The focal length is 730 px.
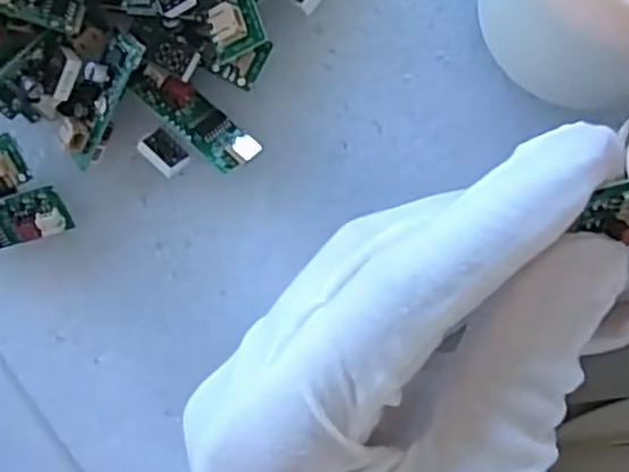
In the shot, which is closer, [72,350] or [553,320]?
[553,320]

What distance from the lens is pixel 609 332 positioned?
0.160 metres

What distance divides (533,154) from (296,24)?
81 mm

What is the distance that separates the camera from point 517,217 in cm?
13.2

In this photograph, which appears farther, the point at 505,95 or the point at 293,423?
the point at 505,95

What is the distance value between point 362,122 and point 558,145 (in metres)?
0.066

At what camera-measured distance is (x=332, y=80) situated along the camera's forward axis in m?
0.194

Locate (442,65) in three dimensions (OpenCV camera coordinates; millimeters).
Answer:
(33, -44, 191)

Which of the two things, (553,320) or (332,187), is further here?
(332,187)

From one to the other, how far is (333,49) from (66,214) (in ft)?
0.280

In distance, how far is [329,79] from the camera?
19.4 centimetres

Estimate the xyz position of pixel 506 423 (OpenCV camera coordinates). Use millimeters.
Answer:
(36, 35, 141)

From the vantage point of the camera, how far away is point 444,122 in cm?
19.2

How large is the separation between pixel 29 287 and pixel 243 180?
2.70 inches

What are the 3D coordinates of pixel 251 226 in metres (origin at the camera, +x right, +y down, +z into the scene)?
(-0.017, -0.003, 0.201)

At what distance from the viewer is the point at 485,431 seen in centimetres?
14.1

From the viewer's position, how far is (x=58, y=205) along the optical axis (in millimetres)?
198

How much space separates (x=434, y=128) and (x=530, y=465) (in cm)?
8.9

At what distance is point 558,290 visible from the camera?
0.456 feet

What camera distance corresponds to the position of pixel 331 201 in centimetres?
19.6

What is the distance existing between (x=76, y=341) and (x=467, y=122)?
0.123 m
